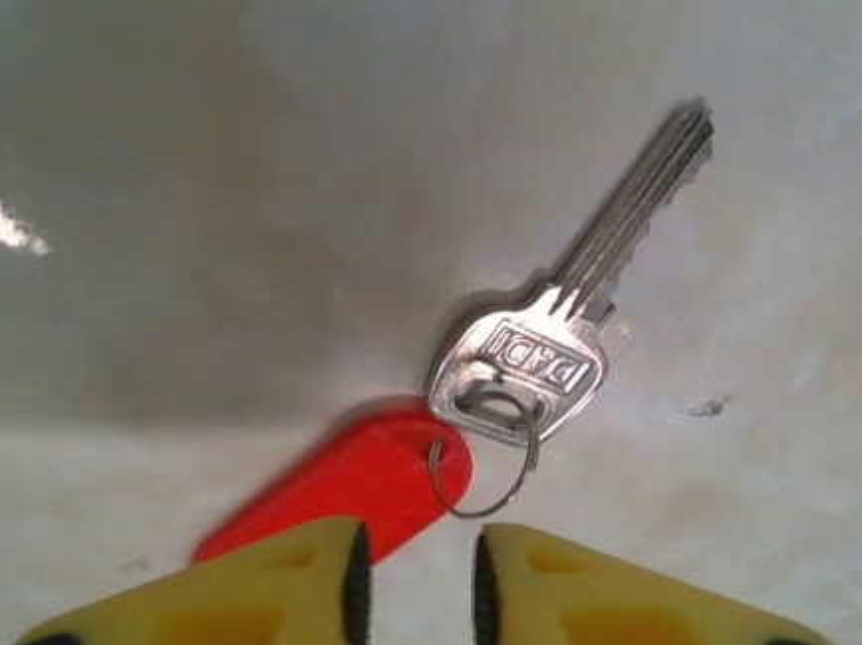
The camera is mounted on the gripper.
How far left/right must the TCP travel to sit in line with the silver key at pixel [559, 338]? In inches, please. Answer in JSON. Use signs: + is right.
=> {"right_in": 0.7}
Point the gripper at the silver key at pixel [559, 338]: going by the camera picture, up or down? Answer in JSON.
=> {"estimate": "up"}
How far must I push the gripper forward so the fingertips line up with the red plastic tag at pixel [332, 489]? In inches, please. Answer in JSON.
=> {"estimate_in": 0.6}
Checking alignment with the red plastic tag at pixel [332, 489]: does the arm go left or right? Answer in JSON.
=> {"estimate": "left"}
